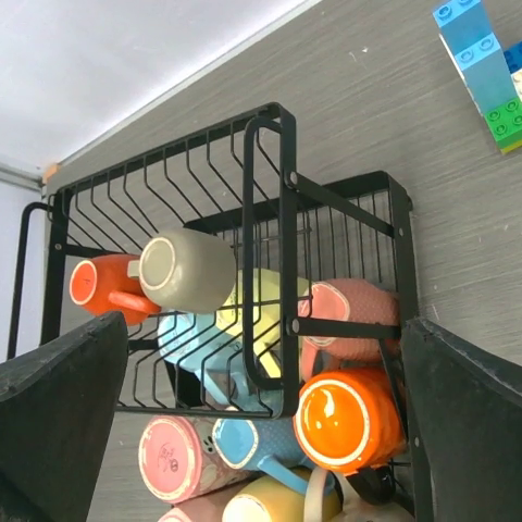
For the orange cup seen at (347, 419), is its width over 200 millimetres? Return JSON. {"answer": false}
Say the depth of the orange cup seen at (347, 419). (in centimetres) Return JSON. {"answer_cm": 38.9}
